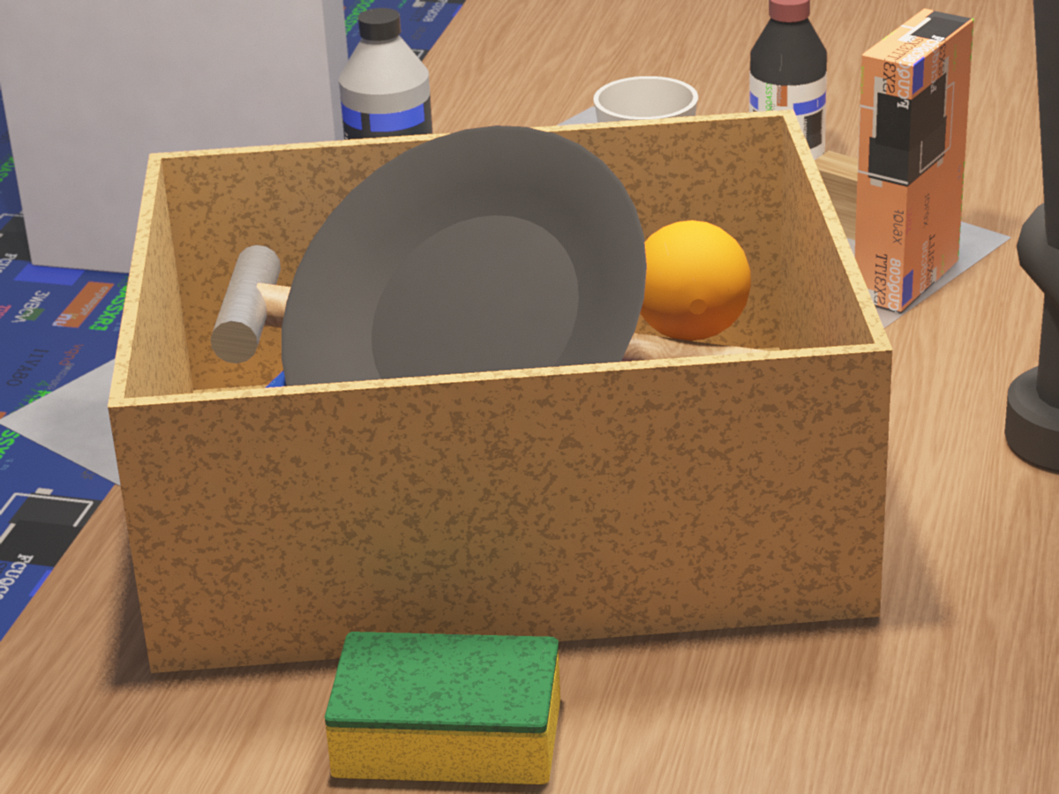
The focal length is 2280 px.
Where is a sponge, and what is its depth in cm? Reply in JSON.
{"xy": [444, 707], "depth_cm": 114.1}
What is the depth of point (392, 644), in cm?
118.7
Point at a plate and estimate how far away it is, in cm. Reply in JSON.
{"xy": [469, 265], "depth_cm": 131.3}
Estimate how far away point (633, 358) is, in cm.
133.6
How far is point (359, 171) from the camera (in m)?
1.413
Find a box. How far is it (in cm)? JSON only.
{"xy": [912, 156], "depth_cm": 148.1}
